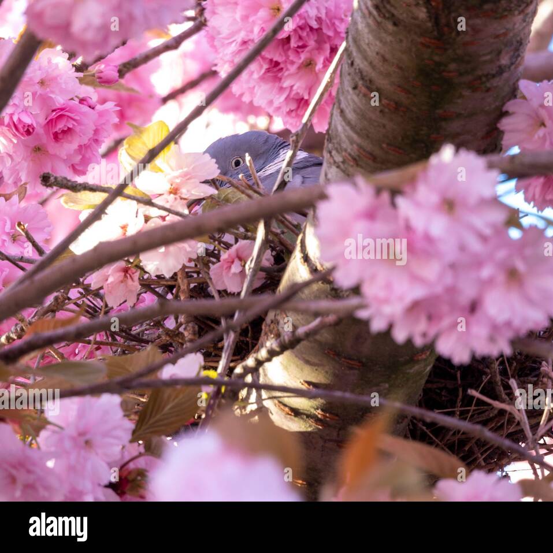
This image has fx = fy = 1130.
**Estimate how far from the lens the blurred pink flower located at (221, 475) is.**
21.1 inches

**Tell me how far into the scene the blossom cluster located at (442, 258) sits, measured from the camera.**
22.5 inches

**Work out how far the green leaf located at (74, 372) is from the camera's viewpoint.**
27.2 inches

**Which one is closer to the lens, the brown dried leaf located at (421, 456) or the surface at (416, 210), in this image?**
the surface at (416, 210)

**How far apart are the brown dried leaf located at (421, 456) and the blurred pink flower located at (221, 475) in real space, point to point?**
7.0 inches

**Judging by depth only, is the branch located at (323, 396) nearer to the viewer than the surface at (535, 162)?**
no

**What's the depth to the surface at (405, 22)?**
30.1 inches

